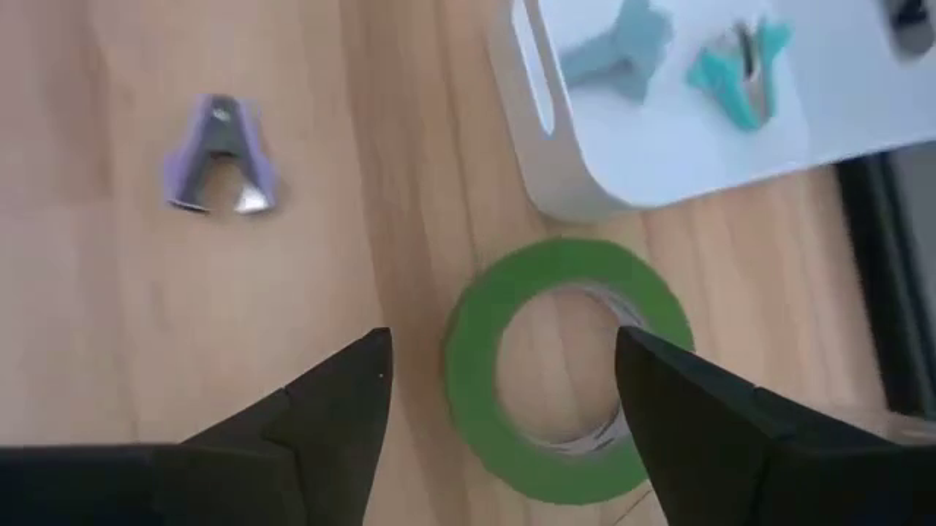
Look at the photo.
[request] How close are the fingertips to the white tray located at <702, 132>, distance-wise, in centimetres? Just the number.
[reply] 21.9
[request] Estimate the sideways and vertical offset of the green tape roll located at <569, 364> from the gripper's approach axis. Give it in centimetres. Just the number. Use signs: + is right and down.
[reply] (+4.3, +7.6)
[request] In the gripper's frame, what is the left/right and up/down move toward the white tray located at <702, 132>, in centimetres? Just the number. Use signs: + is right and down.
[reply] (+12.3, -3.4)
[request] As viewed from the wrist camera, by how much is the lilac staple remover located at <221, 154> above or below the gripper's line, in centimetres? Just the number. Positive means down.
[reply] -2.8
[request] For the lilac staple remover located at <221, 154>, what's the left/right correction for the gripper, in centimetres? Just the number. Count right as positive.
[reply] -12.2
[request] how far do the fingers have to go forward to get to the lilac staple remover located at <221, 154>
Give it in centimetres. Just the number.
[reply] 12.5
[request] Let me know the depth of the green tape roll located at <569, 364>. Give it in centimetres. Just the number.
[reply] 24.2
